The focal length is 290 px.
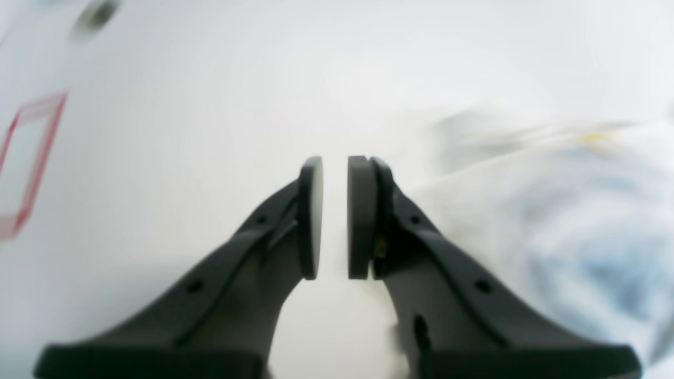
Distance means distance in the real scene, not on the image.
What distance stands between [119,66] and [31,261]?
264 millimetres

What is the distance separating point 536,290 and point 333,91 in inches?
10.76

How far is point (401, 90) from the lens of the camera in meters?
0.315

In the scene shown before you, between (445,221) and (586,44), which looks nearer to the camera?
(445,221)

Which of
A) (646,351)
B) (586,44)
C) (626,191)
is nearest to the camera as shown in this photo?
(646,351)

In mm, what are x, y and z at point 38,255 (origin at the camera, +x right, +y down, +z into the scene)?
(-312, 65, 288)

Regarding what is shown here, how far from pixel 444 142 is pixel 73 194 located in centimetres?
40.4

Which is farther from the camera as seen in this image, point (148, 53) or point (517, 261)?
point (148, 53)

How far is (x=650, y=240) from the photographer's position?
0.746 feet

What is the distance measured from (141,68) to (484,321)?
1.577 ft

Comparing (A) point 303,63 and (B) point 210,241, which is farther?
(A) point 303,63

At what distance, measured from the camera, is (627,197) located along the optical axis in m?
0.244

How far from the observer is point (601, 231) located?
235 millimetres

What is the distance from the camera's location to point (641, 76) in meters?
0.288

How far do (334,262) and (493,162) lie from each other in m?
0.176

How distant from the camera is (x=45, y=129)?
0.359 m

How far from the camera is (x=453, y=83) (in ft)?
1.019

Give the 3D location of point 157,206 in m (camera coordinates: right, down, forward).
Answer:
(-0.190, 0.014, 0.293)

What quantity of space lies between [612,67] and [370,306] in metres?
0.351

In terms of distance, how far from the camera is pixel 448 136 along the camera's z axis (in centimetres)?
28.6

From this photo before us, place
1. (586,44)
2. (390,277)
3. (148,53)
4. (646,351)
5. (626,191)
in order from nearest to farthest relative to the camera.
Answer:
(390,277) → (646,351) → (626,191) → (586,44) → (148,53)

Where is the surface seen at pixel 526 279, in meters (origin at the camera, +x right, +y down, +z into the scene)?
(0.147, 0.070, 0.228)

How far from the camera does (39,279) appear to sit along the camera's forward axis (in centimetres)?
27.7
